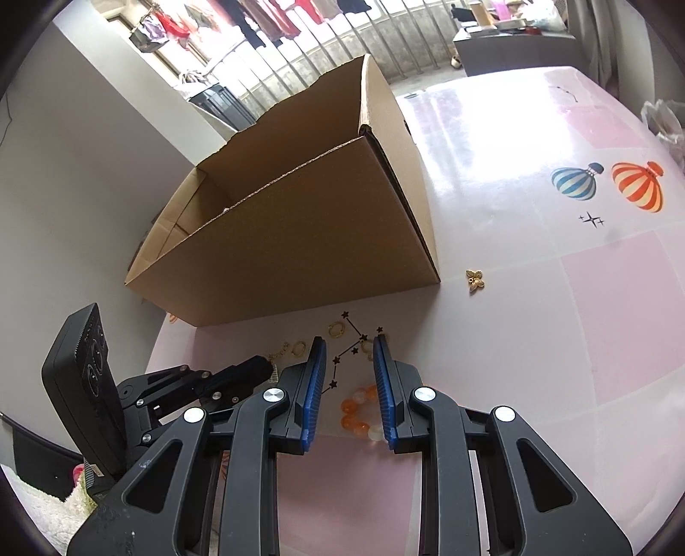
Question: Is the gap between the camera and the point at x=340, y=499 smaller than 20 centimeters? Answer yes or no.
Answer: Yes.

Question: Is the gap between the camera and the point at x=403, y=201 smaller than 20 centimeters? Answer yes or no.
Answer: Yes.

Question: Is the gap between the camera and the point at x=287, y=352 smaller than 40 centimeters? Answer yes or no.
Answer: Yes.

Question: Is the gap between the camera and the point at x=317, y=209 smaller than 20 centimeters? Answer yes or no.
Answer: Yes.

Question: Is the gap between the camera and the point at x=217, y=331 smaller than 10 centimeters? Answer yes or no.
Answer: No.

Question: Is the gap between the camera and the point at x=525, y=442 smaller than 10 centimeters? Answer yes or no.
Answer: Yes.

